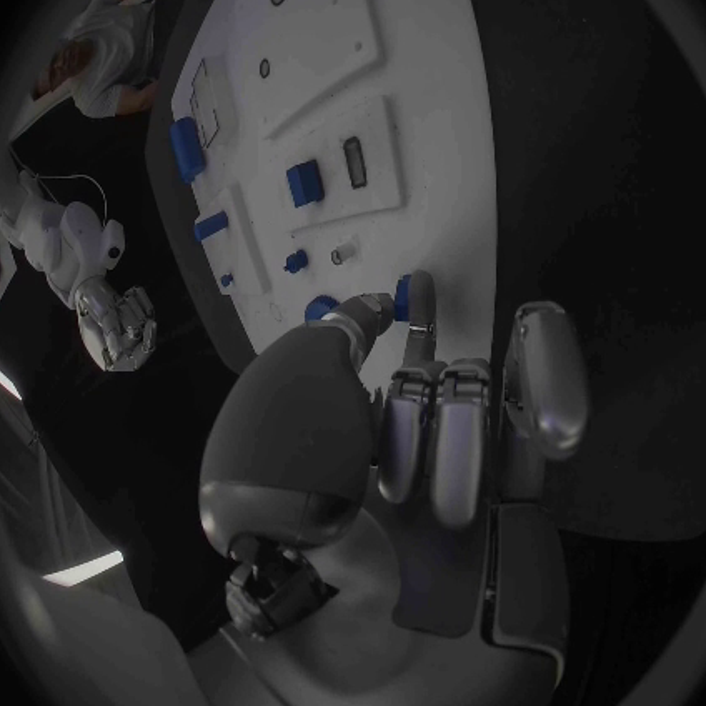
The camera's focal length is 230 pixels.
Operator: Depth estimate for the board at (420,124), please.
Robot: 9.2 centimetres
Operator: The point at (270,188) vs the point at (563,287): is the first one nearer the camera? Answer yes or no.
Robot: no
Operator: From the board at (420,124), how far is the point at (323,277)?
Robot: 12.8 centimetres
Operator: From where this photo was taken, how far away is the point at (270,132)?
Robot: 13.4 centimetres
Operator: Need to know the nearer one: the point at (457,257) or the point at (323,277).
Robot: the point at (457,257)
